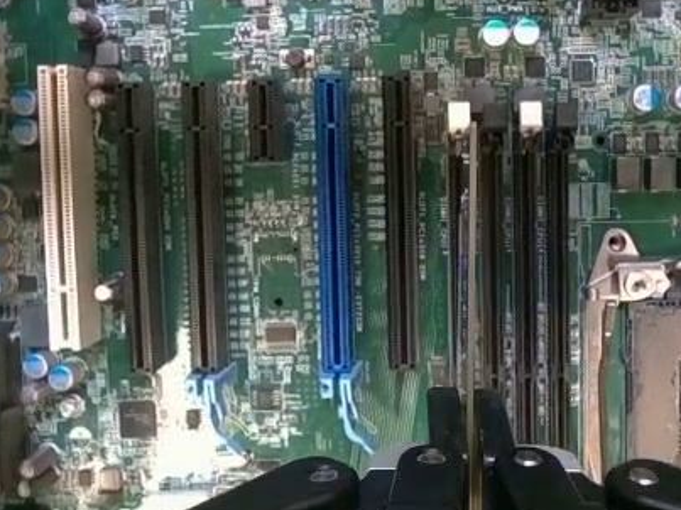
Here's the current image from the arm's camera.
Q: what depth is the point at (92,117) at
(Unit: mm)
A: About 213 millimeters
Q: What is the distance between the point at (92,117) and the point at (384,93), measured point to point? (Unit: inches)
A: About 4 inches
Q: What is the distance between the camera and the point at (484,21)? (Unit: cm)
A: About 20 centimeters
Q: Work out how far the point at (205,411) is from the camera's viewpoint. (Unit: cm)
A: About 21 centimeters
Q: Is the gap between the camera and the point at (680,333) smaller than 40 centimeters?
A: Yep
